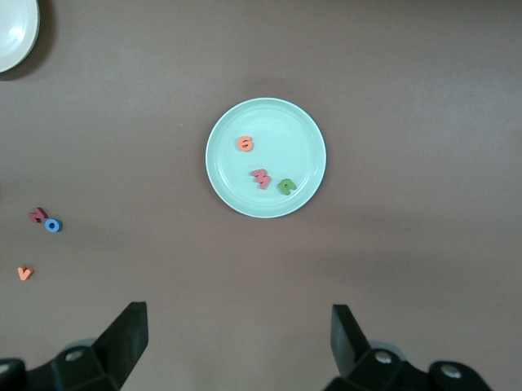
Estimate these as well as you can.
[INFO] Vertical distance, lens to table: 54.7 centimetres.
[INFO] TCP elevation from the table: 39.8 centimetres.
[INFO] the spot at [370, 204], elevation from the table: 0.0 centimetres.
